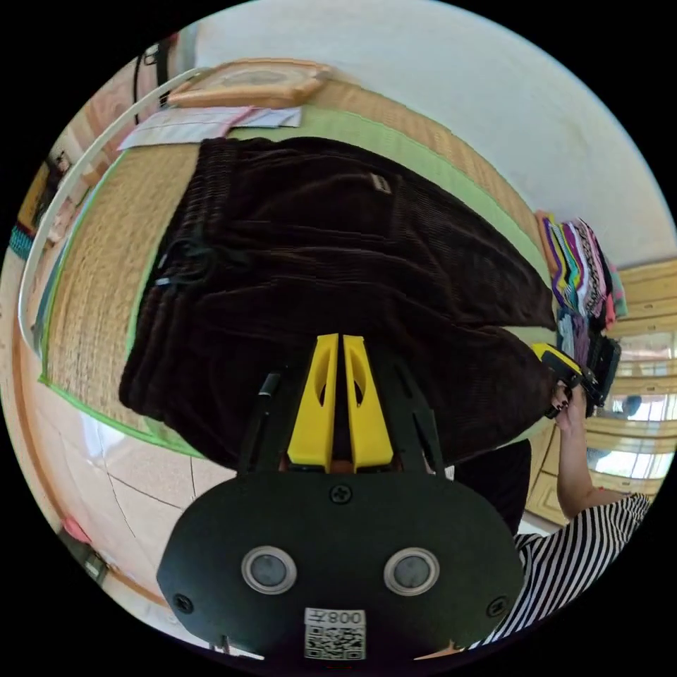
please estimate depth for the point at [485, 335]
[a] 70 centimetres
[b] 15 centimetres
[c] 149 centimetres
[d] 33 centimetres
[d] 33 centimetres
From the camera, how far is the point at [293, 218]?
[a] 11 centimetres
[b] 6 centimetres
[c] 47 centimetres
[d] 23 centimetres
[d] 23 centimetres
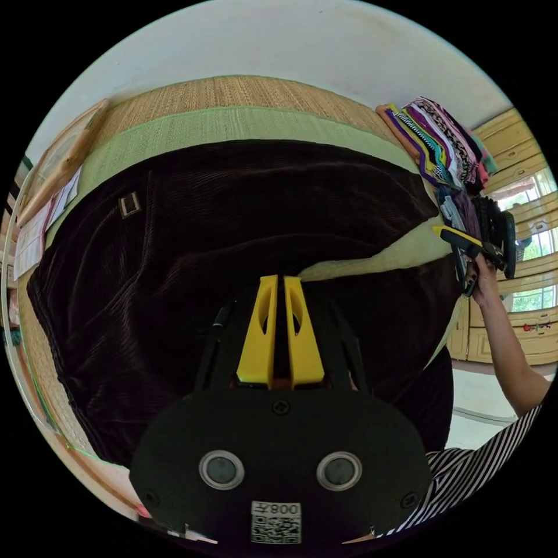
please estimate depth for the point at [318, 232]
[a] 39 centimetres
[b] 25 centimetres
[b] 25 centimetres
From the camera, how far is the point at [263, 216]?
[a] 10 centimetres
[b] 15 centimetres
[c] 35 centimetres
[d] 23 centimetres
[d] 23 centimetres
